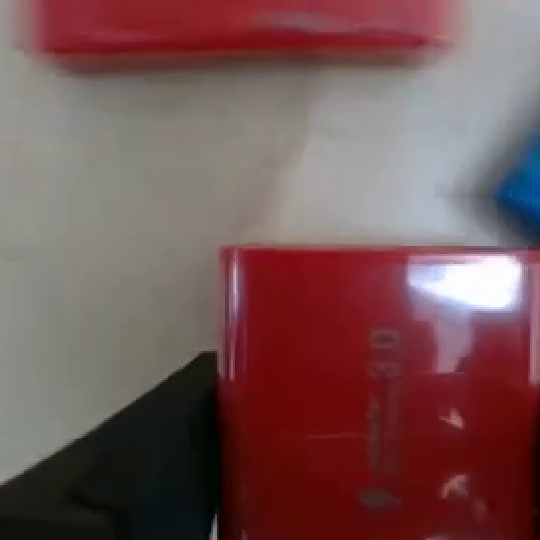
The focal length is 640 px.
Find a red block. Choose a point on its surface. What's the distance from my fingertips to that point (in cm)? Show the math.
Where the fingertips would meet: at (369, 384), depth ≈ 10.9 cm
Red block: at (381, 416), depth ≈ 8.5 cm
Forward = object depth − fingertip depth = 8.5 − 10.9 = -2.4 cm
Right of the fingertips ≈ -0.1 cm
Down from the fingertips ≈ 0.0 cm
Straight-line distance = √(forward² + right² + down²) = √((-2.4)² + (-0.1)² + 0.0²) = 2.4 cm
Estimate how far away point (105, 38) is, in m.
0.094
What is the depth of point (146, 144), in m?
0.109
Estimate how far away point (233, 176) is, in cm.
11.0
